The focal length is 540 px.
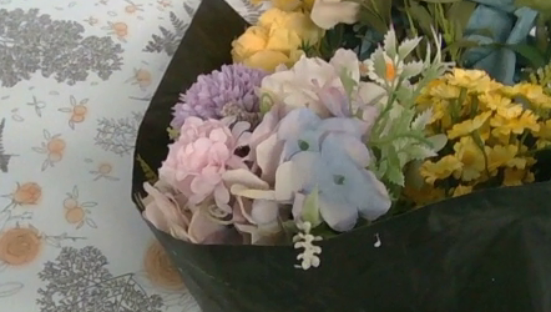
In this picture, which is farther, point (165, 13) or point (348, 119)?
point (165, 13)

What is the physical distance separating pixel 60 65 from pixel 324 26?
21.4 cm

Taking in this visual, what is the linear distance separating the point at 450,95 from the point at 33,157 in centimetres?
28.1

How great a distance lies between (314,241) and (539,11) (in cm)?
25.4

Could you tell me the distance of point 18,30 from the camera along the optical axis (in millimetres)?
439

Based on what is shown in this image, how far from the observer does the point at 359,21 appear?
377mm

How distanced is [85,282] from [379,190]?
21.1 cm

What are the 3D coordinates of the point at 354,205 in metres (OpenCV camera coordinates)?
(0.031, 0.020, 0.224)

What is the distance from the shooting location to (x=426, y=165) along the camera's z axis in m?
0.292

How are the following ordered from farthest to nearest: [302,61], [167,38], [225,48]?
[167,38], [225,48], [302,61]

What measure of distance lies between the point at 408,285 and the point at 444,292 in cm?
2.2

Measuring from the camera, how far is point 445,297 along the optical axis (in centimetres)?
25.1

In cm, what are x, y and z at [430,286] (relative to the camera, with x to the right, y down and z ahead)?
(6.6, 5.6, 24.4)

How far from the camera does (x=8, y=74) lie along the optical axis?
1.353 ft

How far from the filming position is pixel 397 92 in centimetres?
21.9

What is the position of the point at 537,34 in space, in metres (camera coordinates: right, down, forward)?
(0.163, -0.076, 0.369)

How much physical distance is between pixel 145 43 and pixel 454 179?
282 millimetres

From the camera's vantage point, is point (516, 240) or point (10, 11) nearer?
point (516, 240)

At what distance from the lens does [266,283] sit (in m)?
0.221

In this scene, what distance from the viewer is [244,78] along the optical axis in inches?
10.39

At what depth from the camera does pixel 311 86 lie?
0.234m

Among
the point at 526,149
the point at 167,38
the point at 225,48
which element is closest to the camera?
the point at 526,149

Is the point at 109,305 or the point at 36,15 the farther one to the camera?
the point at 36,15
